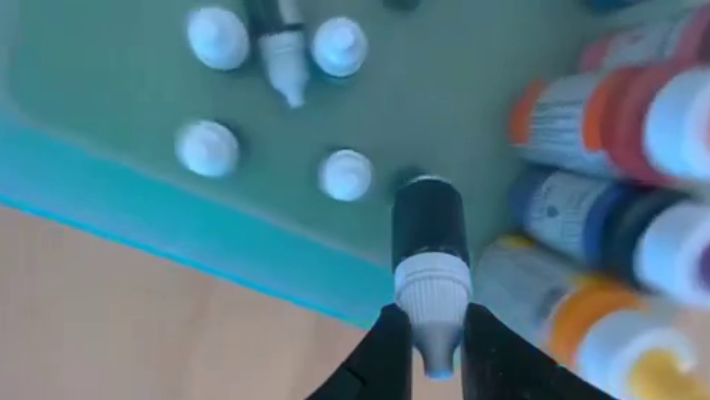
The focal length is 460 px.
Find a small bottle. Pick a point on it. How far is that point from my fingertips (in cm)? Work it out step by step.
Where the fingertips would meet: pixel (425, 334), depth ≈ 10.9 cm
Small bottle: pixel (216, 30), depth ≈ 15.9 cm
Forward = object depth − fingertip depth = 15.9 − 10.9 = 5.0 cm
Right of the fingertips ≈ -6.7 cm
Down from the fingertips ≈ -9.6 cm
Distance = √(forward² + right² + down²) = √(5.0² + (-6.7)² + (-9.6)²) = 12.7 cm
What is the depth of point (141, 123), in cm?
17.7
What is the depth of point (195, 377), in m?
0.21
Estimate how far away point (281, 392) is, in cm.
21.8
